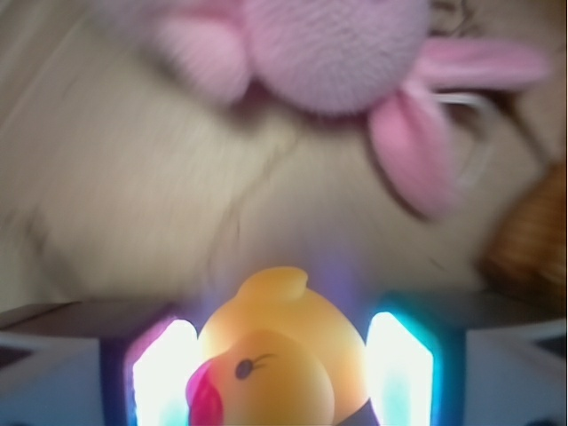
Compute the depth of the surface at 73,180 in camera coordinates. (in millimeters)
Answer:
68
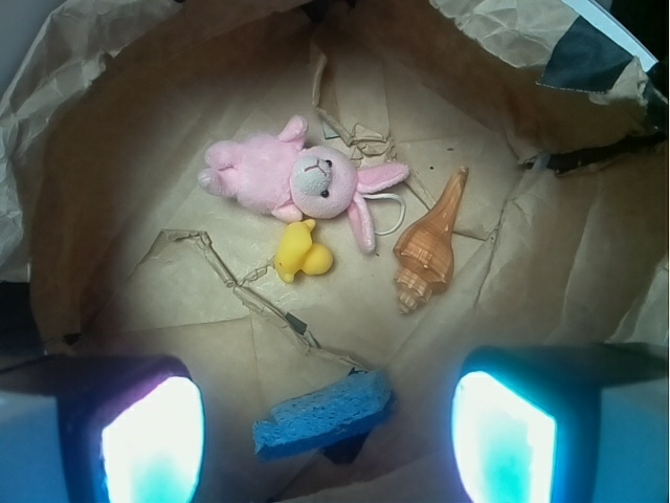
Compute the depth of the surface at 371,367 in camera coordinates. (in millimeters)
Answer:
195
